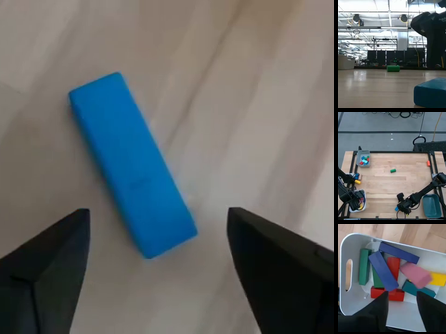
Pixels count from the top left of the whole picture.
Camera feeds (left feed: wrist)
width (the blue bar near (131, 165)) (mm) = 25
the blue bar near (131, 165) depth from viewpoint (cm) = 12
